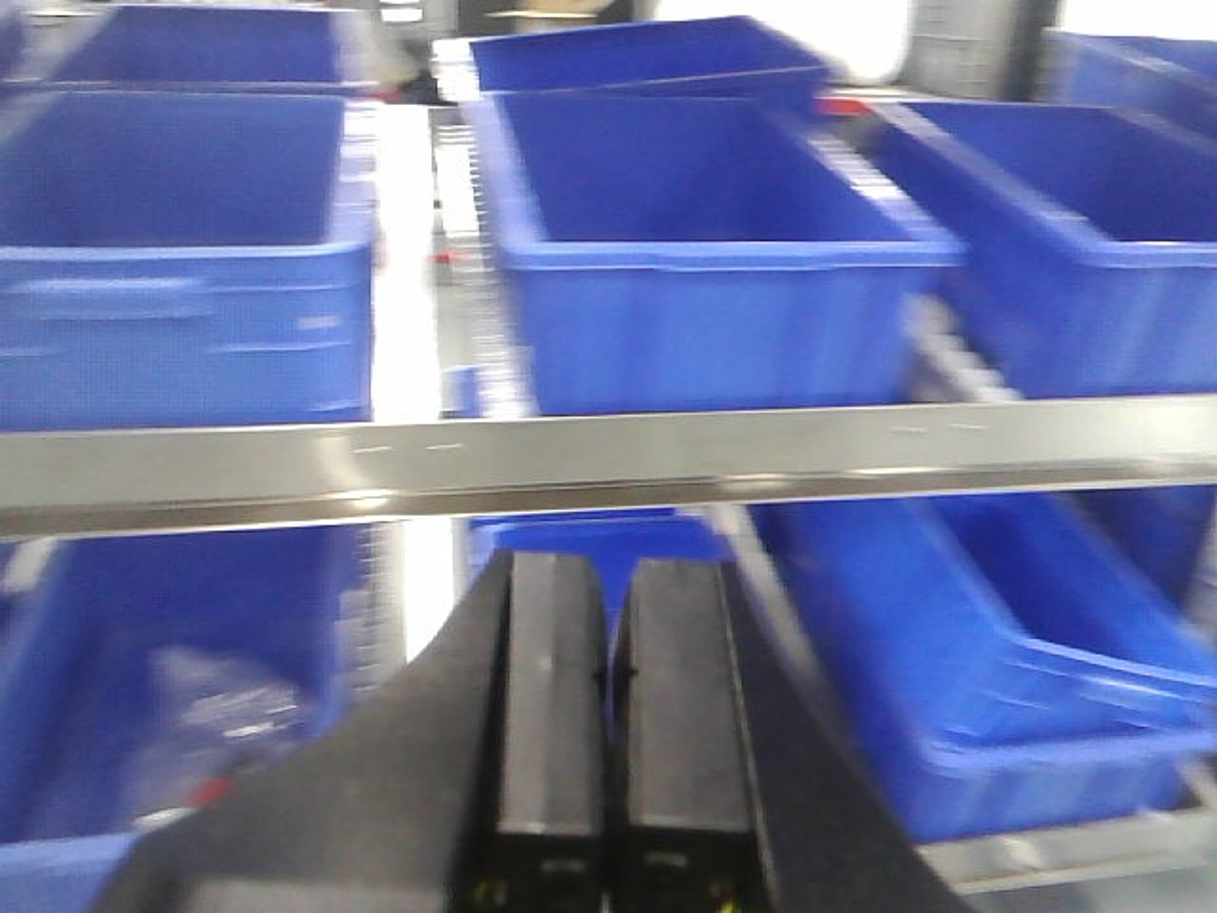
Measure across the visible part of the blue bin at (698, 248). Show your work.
Actual size ≈ 36.3 cm
Edges: (499, 255), (952, 240)
Size in the image = √((952 − 499)² + (255 − 240)²) = 453 px
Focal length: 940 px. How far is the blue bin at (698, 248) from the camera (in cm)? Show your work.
Distance = focal length × actual size ÷ size in the image = 940 × 36.3 ÷ 453 = 75.3 cm
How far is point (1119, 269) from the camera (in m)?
0.793
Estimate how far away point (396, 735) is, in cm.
7.9
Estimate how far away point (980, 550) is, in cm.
124.2
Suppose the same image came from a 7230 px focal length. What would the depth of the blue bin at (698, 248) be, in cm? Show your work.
Distance = focal length × actual size ÷ size in the image = 7230 × 36.3 ÷ 453 = 579.4 cm
